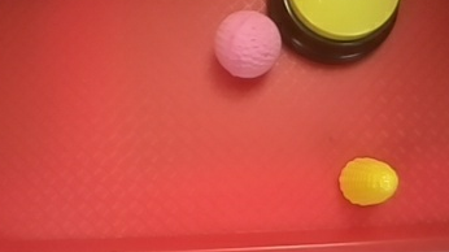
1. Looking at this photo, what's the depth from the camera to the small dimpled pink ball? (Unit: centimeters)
about 25.7 cm
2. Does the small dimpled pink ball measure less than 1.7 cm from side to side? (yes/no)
no
